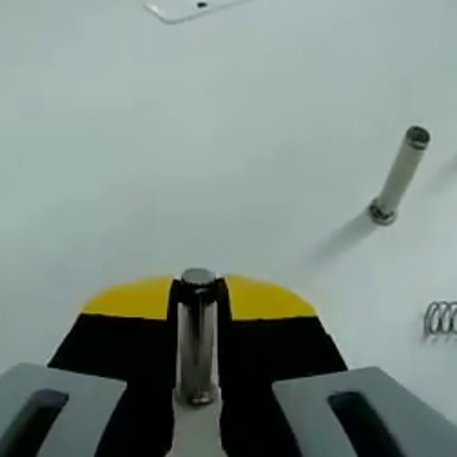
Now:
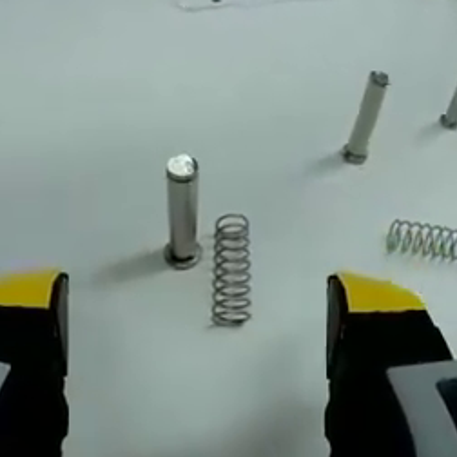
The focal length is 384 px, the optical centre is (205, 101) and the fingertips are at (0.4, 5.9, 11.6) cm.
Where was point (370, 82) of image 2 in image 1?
[406, 142]
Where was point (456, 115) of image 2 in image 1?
out of view
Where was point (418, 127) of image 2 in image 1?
[447, 159]
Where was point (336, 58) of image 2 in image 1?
[340, 62]
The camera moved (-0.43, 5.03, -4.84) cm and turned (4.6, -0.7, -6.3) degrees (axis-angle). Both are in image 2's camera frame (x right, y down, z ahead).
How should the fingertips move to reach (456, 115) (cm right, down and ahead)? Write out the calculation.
Match in image 1: out of view, so can't triangulate
Depth by eye ≈ 24.5 cm
Right of the camera ≈ 18.9 cm
Down from the camera ≈ 1.0 cm
Offset = (right, down, depth) - fingertips = (18.9, 1.0, 24.5) - (0.4, 5.9, 11.6) = (18.5, -4.9, 12.9) cm
Would closing now pinch that exact spot? no
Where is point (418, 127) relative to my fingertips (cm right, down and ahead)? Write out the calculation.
Match in image 1: (447, 159)
Lens distortion: too large to triangulate
Depth by eye ≈ 25.0 cm
Right of the camera ≈ 15.5 cm
Down from the camera ≈ 1.9 cm
Offset = (right, down, depth) - fingertips = (15.5, 1.9, 25.0) - (0.4, 5.9, 11.6) = (15.1, -4.0, 13.4) cm
Would closing now pinch that exact spot? no
